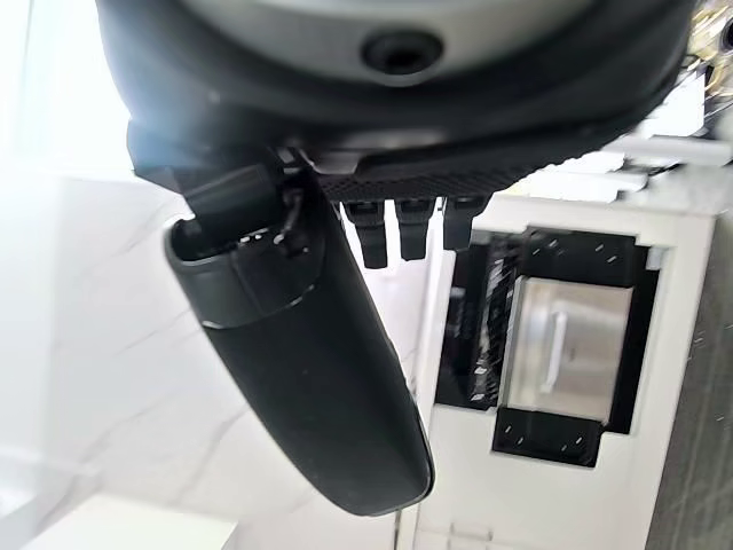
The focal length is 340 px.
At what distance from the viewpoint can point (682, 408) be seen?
0.96 m

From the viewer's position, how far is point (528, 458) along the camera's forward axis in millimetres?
772

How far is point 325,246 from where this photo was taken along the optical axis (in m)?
0.06

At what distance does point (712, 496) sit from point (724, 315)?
47.5cm

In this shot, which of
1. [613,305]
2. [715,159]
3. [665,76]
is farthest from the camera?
[715,159]

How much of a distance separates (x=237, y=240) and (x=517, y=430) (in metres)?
0.86

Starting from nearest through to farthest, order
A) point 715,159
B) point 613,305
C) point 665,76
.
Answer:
point 665,76, point 613,305, point 715,159

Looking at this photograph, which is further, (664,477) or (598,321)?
(664,477)

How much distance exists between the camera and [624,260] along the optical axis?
74.3 centimetres

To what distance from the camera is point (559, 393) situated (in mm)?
750

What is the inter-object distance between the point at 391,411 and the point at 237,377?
0.106ft

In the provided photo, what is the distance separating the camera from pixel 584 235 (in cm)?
75.4

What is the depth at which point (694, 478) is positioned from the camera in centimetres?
92.4

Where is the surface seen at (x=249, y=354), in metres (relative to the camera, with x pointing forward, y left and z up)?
(0.062, 0.021, -0.012)

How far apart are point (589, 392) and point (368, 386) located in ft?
2.79

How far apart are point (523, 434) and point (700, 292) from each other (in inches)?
26.41

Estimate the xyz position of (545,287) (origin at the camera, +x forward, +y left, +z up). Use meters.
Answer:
(0.753, -0.392, 0.001)

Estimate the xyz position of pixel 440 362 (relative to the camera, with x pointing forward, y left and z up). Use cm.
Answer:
(103.5, -22.2, -22.7)

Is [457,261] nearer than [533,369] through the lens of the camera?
No

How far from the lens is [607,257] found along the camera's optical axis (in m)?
0.75

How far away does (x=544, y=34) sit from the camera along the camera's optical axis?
4.1cm

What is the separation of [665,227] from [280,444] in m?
1.24

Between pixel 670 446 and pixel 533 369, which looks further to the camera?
pixel 670 446
